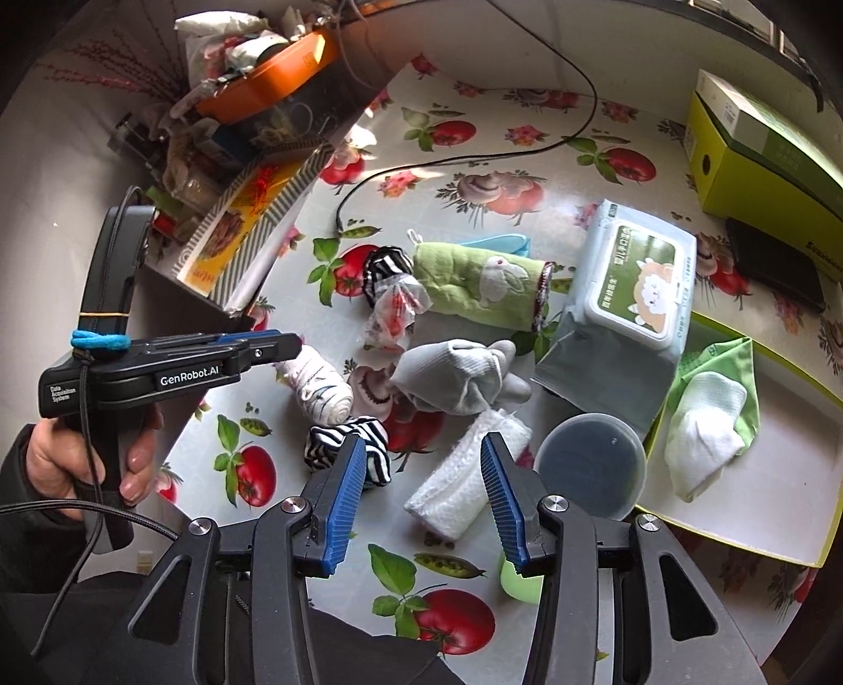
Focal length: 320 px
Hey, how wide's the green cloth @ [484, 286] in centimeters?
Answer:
5.7
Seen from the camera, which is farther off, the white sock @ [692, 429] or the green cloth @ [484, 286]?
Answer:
green cloth
